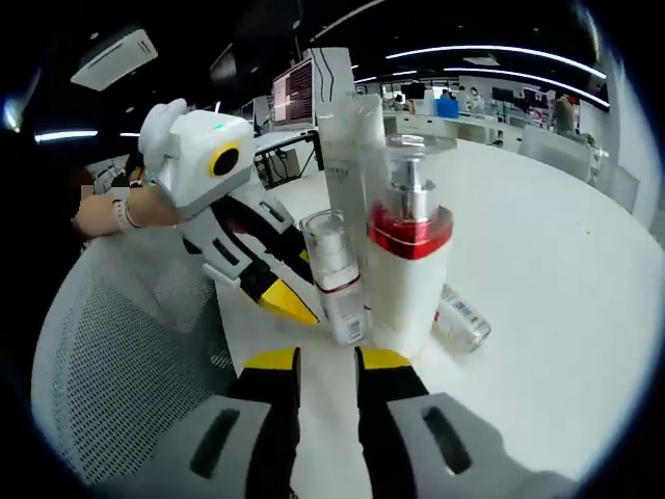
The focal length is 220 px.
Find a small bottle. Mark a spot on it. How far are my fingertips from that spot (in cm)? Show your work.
Where the fingertips would meet: pixel (348, 338), depth ≈ 12.8 cm
Small bottle: pixel (336, 272), depth ≈ 13.2 cm
Ahead = object depth - fingertip depth = 13.2 - 12.8 = 0.4 cm
Right of the fingertips ≈ -0.8 cm
Down from the fingertips ≈ -4.1 cm
Straight-line distance = √(ahead² + right² + down²) = √(0.4² + (-0.8)² + (-4.1)²) = 4.2 cm
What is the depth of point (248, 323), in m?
0.223
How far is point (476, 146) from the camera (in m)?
0.729
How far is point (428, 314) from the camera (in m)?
0.125
